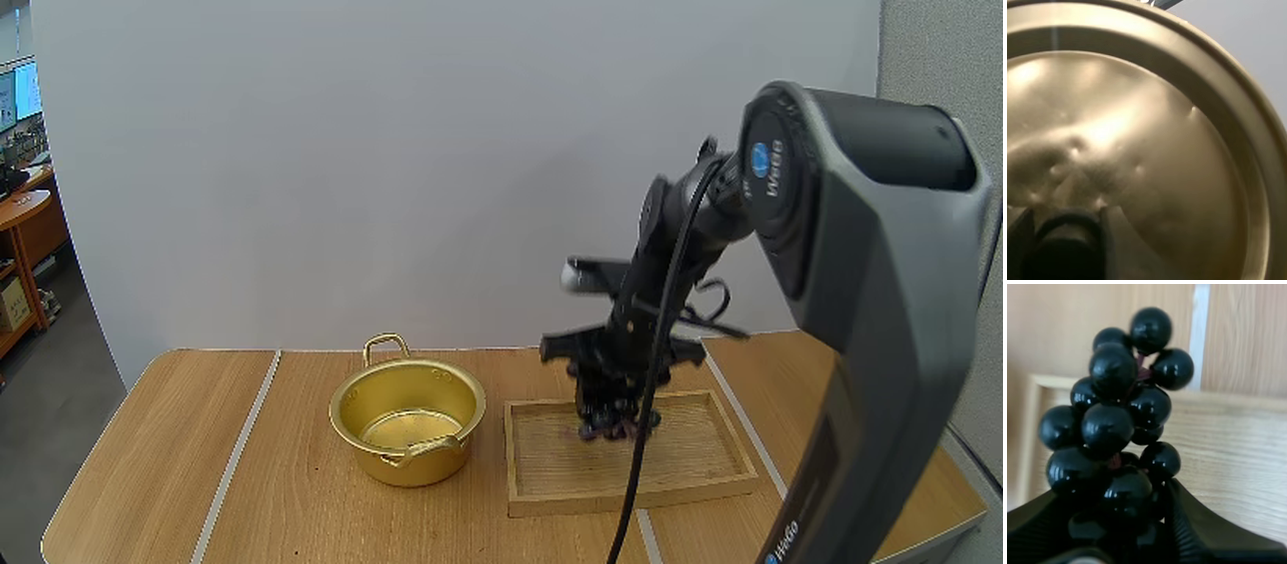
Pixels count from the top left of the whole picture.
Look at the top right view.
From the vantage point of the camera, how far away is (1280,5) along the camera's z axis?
444mm

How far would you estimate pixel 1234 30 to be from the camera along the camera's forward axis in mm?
441

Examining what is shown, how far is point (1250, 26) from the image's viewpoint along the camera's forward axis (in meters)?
0.442

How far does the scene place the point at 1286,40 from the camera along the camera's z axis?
447 millimetres

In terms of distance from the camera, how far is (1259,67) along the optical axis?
1.459ft
